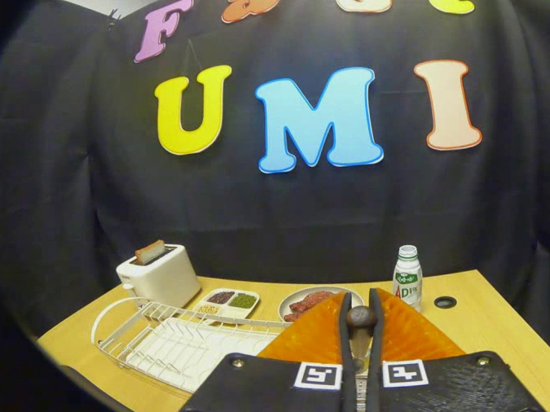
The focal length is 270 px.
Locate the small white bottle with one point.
(x=407, y=277)
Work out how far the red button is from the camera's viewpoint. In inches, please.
Can't see any red button.
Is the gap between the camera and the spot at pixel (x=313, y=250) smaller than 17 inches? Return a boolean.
False
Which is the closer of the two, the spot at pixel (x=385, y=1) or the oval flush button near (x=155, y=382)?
Oval flush button not visible.
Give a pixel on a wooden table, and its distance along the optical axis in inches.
(x=501, y=339), 11.9 inches
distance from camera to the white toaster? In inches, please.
23.8
